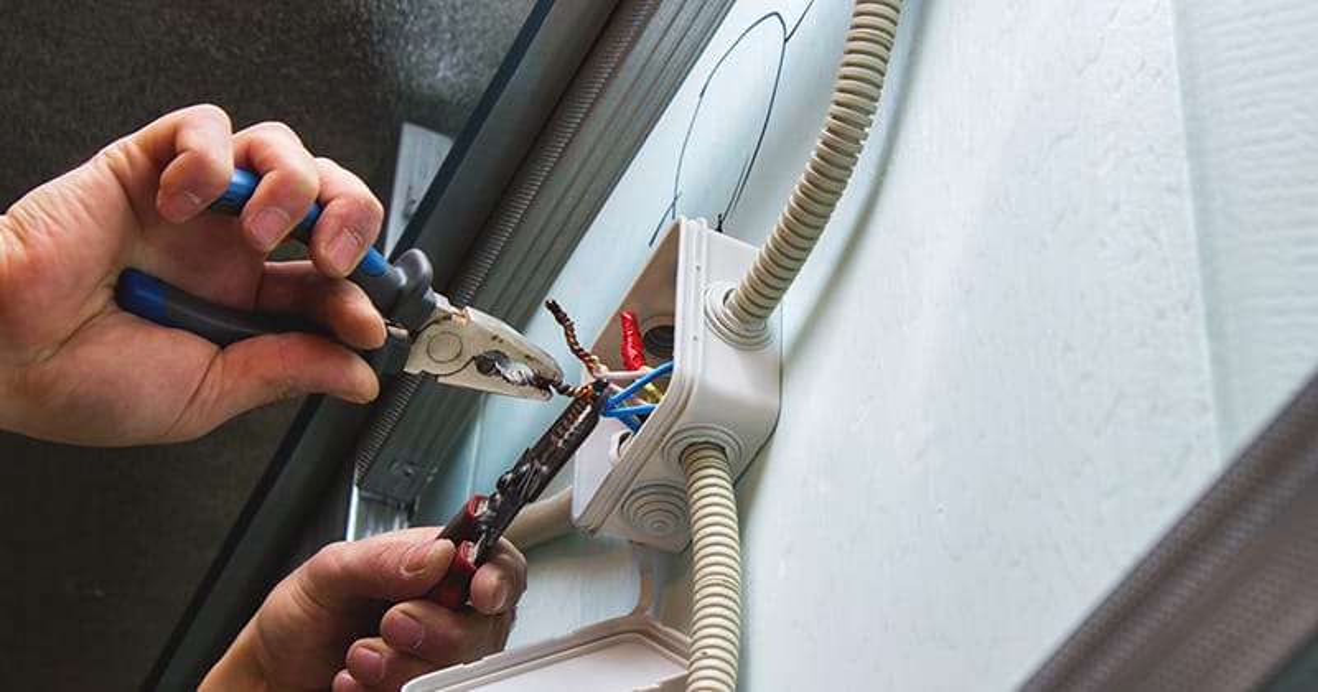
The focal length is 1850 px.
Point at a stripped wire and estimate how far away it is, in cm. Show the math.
Position in the image: (572, 340)
Edge pixels: (547, 299), (598, 376)
Apparent size = sqrt((598 - 547)^2 + (376 - 299)^2) = 92 px
Physical size ≈ 3.4 cm
Depth = focal length * physical size / apparent size = 1850 * 3.4 / 92 = 68.4 cm
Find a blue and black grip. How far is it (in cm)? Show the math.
Position in the image: (228, 318)
Edge pixels: (116, 292), (406, 361)
Apparent size = sqrt((406 - 116)^2 + (361 - 292)^2) = 298 px
Physical size ≈ 10.9 cm
Depth = focal length * physical size / apparent size = 1850 * 10.9 / 298 = 67.7 cm
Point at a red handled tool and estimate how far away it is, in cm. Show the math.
Position in the image: (514, 493)
Edge pixels: (430, 597), (603, 381)
Apparent size = sqrt((603 - 430)^2 + (597 - 381)^2) = 277 px
Physical size ≈ 10.1 cm
Depth = focal length * physical size / apparent size = 1850 * 10.1 / 277 = 67.5 cm
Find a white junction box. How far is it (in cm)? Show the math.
Position in the image: (691, 396)
Edge pixels: (635, 541), (724, 238)
Apparent size = sqrt((724 - 635)^2 + (541 - 238)^2) = 316 px
Physical size ≈ 11.1 cm
Depth = focal length * physical size / apparent size = 1850 * 11.1 / 316 = 65.0 cm
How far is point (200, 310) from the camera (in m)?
0.68
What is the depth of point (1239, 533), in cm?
40.1
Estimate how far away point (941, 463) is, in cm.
53.0
